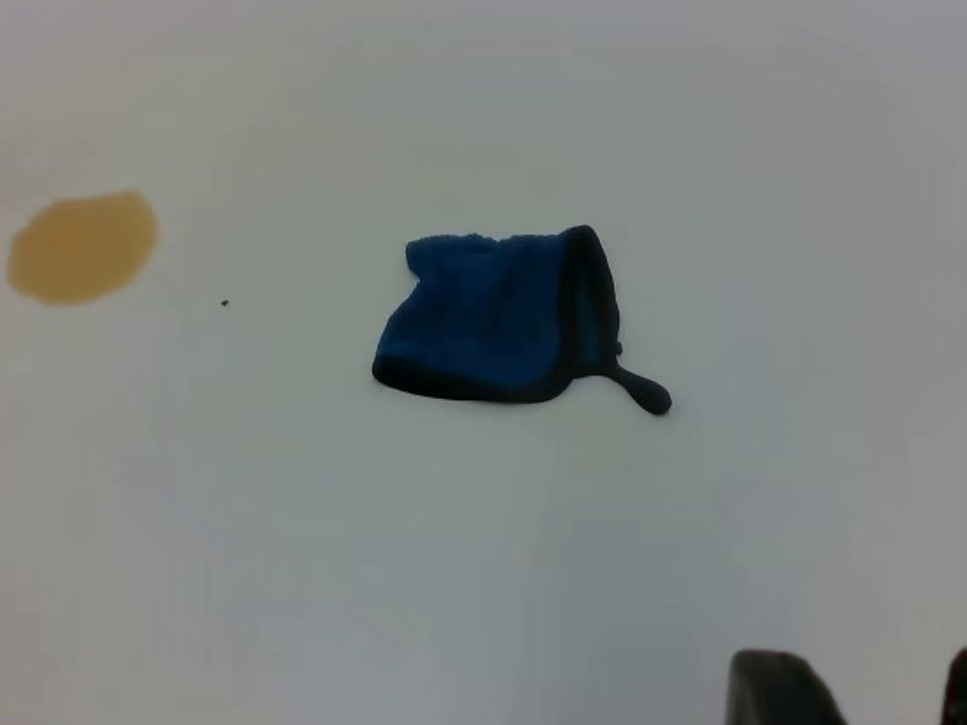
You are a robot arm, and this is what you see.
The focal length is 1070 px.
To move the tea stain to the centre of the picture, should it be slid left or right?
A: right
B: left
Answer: A
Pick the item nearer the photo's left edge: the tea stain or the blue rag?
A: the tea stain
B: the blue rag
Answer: A
